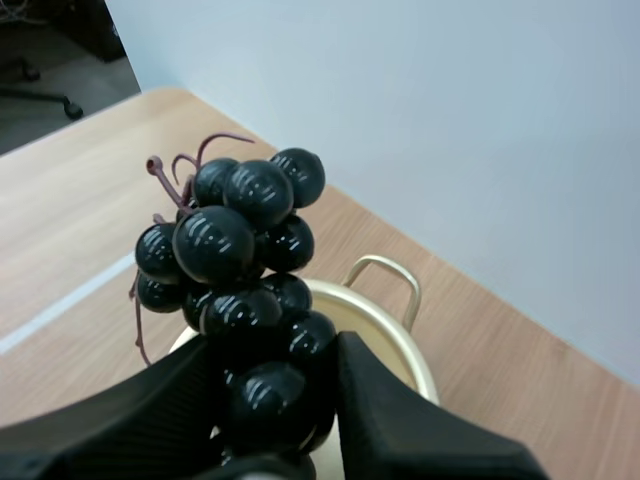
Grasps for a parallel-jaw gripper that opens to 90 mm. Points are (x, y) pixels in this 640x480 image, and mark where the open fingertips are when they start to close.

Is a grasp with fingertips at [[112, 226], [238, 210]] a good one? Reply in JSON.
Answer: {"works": true}

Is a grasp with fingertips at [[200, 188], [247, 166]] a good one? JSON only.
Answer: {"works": false, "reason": "misses"}

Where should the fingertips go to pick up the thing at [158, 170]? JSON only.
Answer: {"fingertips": [[151, 237], [209, 208]]}

